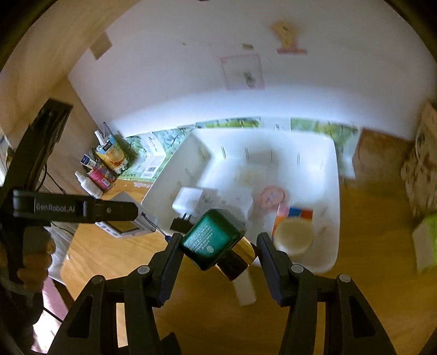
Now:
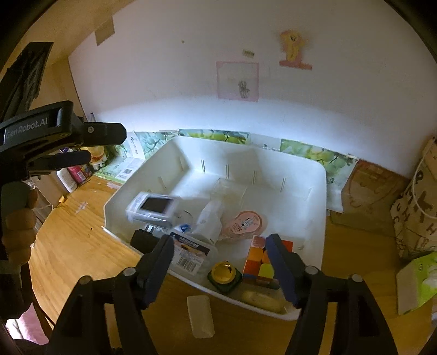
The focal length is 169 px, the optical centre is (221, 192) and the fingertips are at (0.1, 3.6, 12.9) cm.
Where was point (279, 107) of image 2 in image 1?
[284, 90]
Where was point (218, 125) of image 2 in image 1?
[231, 113]
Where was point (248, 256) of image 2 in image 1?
[275, 226]
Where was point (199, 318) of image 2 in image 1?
[242, 287]
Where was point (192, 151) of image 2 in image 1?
[211, 141]
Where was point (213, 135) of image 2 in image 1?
[228, 123]
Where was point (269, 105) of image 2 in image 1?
[275, 90]
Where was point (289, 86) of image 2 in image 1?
[289, 70]
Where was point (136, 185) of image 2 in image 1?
[166, 180]
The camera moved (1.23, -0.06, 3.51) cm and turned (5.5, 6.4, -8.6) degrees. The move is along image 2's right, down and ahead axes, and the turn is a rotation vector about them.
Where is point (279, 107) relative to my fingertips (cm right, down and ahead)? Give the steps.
Same point in image 1: (284, 90)
Lens distortion: too large to triangulate
Depth ~ 23.6 cm
Right of the camera ~ 9.5 cm
Down from the camera ~ -13.8 cm
From the fingertips = (right, down, depth) - fingertips = (9.5, -13.8, 23.6) - (0.1, 3.6, 12.9) = (9.4, -17.4, 10.7) cm
Between the fingers? no
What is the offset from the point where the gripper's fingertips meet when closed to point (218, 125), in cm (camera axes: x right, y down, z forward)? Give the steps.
Same point in image 1: (231, 113)
Lens distortion: small
Without the rotation = (231, 113) rotated by (-5.5, -6.4, 8.6) degrees = (222, 133)
Disparity in y = 133 - 125 = 8 px, too small to triangulate
Depth ~ 30.4 cm
Right of the camera ~ -0.5 cm
Down from the camera ~ -12.8 cm
From the fingertips = (right, down, depth) - fingertips = (-0.5, -12.8, 30.4) - (0.1, 3.6, 12.9) = (-0.6, -16.4, 17.5) cm
Between the fingers? no
